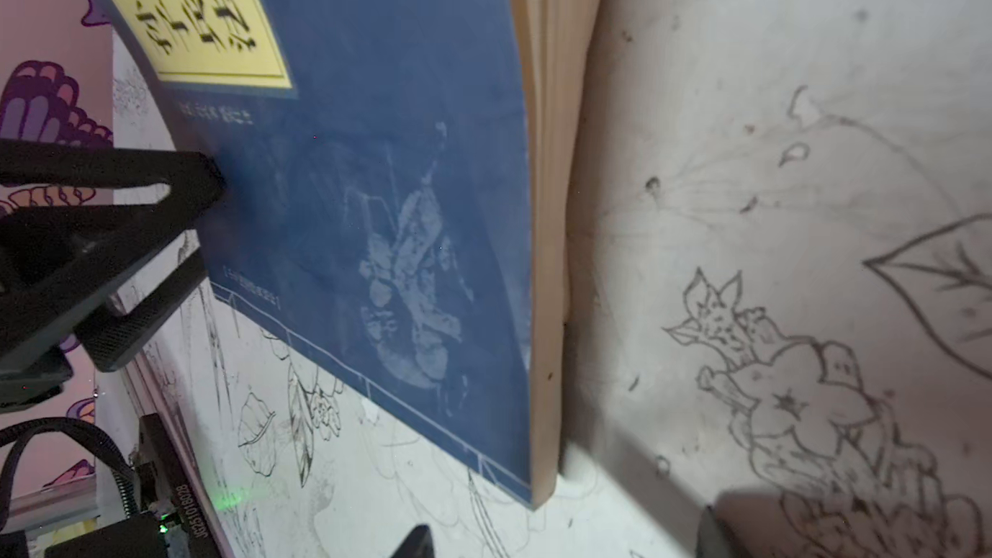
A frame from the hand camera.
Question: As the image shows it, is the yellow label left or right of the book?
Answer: Left

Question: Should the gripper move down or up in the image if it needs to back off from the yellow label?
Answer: Down

